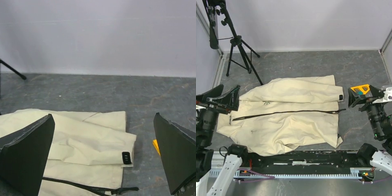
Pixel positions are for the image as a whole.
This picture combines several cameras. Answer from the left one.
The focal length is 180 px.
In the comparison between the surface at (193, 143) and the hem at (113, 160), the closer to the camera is the surface at (193, 143).
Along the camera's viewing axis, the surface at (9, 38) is 80.9cm out.
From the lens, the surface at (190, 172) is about 8.5cm away.
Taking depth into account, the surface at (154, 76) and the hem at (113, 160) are 43.7cm apart.
